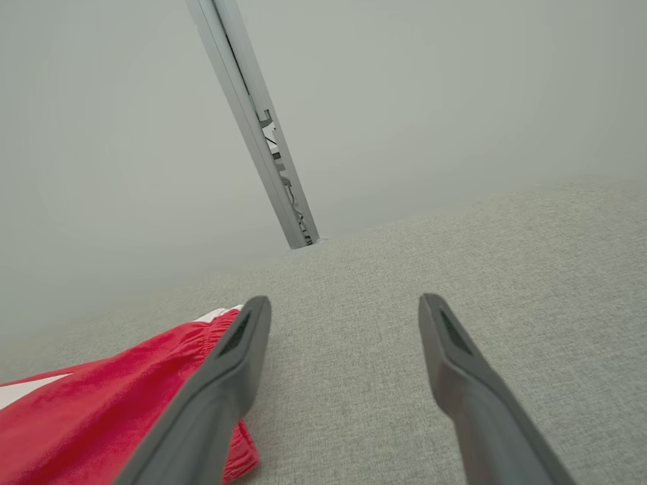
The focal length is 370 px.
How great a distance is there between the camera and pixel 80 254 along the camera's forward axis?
728 millimetres

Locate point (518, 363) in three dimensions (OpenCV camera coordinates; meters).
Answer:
(0.112, 0.070, 0.207)

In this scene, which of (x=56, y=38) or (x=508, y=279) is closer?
(x=508, y=279)

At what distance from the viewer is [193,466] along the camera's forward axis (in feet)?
0.205

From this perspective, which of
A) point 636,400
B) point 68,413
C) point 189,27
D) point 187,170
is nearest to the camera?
point 636,400

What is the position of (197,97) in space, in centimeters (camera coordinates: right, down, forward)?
(-20.5, -23.8, 60.9)

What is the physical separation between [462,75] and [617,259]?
0.453 metres

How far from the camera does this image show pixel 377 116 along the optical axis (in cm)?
63.5

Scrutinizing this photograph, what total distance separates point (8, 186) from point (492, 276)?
2.623ft

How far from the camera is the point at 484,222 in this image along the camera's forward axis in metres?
0.367

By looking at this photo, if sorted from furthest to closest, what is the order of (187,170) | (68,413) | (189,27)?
(187,170) → (189,27) → (68,413)

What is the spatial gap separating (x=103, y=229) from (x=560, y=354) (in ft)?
2.464

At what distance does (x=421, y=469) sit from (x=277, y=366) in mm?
121

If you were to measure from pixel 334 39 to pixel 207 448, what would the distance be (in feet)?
2.057

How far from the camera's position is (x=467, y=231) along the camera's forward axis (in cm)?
36.1

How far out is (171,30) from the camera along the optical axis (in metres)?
0.564

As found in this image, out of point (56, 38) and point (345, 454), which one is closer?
point (345, 454)

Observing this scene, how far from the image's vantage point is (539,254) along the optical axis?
0.292 m

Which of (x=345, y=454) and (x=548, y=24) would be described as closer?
(x=345, y=454)

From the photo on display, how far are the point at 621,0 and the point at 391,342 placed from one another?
0.698 m

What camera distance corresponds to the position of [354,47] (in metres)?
0.586

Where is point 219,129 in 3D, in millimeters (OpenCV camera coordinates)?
(-177, -193, 633)

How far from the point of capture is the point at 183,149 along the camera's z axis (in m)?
0.646
